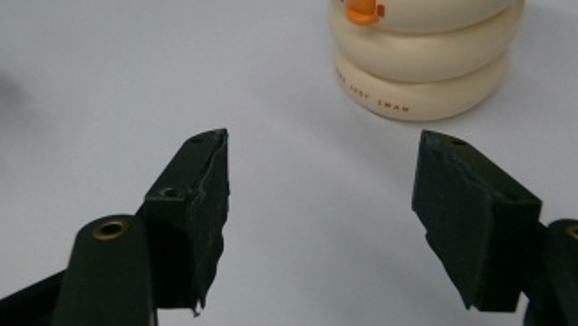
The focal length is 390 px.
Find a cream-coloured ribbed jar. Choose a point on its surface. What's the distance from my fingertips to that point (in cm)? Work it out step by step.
Where the fingertips would meet: at (314, 151), depth ≈ 11.2 cm
Cream-coloured ribbed jar: at (425, 15), depth ≈ 16.9 cm
Forward = object depth − fingertip depth = 16.9 − 11.2 = 5.7 cm
Right of the fingertips ≈ 5.3 cm
Down from the fingertips ≈ -5.6 cm
Total distance = √(forward² + right² + down²) = √(5.7² + 5.3² + (-5.6)²) = 9.6 cm
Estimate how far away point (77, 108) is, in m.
0.30
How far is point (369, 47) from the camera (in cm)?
19.6
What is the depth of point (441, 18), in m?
0.17
